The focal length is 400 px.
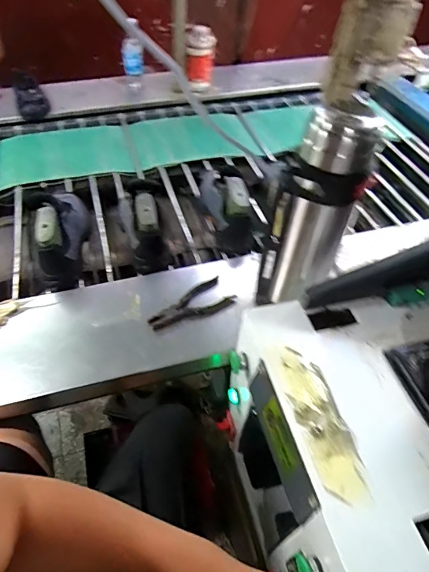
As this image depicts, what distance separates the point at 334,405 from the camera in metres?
0.545

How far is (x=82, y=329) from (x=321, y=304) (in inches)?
18.14

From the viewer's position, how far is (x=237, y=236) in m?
1.005

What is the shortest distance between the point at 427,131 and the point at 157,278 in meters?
1.289

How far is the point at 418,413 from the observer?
54.6cm

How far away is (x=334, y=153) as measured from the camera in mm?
572

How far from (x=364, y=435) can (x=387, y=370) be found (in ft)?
0.383

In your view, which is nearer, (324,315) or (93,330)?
(324,315)

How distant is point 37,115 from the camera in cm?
139.8

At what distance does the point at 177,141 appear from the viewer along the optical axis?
1.635 meters

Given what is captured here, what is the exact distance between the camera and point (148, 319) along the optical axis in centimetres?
81.3

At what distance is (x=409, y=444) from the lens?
51.2 cm

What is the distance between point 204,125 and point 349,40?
1080 millimetres

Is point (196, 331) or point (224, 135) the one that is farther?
point (224, 135)

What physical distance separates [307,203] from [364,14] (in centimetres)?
25.3

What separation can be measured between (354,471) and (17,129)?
4.773 ft

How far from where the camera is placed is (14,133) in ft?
4.539

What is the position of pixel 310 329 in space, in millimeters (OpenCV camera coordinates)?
(149, 70, 631)

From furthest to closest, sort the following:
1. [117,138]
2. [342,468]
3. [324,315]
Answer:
[117,138] → [324,315] → [342,468]

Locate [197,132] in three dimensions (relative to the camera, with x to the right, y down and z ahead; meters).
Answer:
(-0.072, -0.615, 1.634)

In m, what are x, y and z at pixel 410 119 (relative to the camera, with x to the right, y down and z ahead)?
(0.758, -0.643, 1.626)

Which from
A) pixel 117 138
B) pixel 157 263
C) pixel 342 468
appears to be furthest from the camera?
pixel 117 138

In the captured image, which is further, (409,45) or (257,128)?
(409,45)
